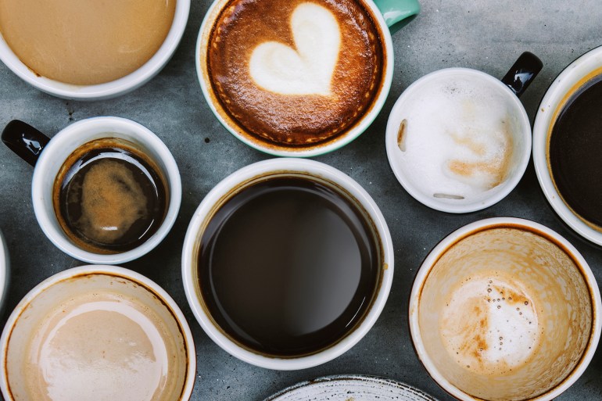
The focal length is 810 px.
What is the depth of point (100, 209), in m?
0.378
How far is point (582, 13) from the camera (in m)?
0.399
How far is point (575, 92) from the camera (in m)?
0.385
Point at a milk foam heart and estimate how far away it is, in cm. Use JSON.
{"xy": [301, 59], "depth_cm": 37.4}
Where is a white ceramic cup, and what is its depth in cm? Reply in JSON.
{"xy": [257, 176], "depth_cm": 35.9}
